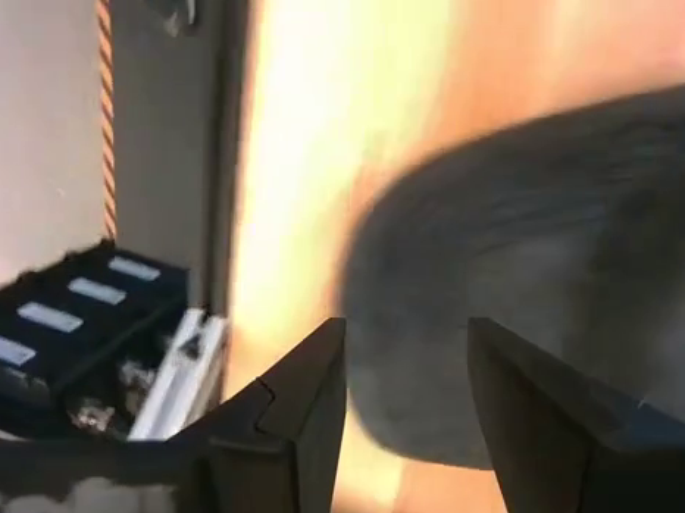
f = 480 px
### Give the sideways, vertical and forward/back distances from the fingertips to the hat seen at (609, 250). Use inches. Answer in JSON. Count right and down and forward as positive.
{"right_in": 2.8, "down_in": -0.1, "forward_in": 2.4}

